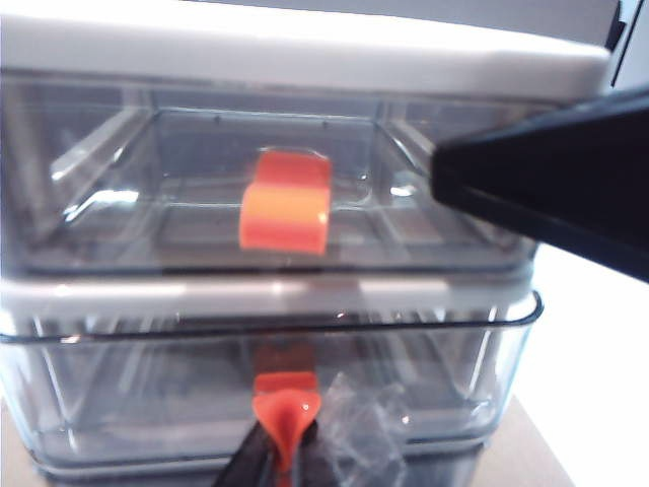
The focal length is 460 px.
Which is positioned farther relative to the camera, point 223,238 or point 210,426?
point 210,426

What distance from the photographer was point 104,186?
0.095 meters

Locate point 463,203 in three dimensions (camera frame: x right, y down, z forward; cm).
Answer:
(2.8, -0.9, 9.9)

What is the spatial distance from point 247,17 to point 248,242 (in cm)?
4.1

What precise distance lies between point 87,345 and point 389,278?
0.071 meters

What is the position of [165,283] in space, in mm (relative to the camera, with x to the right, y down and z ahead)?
(-35, 8, 97)

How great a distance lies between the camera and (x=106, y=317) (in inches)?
3.85

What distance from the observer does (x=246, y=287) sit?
0.328 feet

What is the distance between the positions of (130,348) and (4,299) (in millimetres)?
27

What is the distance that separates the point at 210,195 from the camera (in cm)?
9.5

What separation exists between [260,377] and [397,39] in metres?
0.082

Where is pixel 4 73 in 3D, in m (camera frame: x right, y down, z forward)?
(-0.059, -0.031, 0.083)

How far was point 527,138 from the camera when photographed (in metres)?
0.085

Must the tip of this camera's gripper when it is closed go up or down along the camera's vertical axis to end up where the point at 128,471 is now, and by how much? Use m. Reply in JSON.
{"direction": "down", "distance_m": 0.024}

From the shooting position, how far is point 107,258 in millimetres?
97

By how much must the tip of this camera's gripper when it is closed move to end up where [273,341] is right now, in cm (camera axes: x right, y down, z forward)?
(-0.5, -1.4, 1.7)

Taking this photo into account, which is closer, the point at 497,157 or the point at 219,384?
the point at 497,157

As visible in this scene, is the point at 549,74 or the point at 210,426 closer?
the point at 549,74

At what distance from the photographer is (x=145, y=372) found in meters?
0.111

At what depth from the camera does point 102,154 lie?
92 mm

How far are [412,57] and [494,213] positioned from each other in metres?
0.035

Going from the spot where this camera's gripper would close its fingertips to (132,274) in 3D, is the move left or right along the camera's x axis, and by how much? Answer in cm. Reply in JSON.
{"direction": "left", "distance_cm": 3.3}

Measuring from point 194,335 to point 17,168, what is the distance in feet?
0.163

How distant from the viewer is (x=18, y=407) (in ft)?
0.379

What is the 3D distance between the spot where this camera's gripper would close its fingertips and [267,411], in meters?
0.009
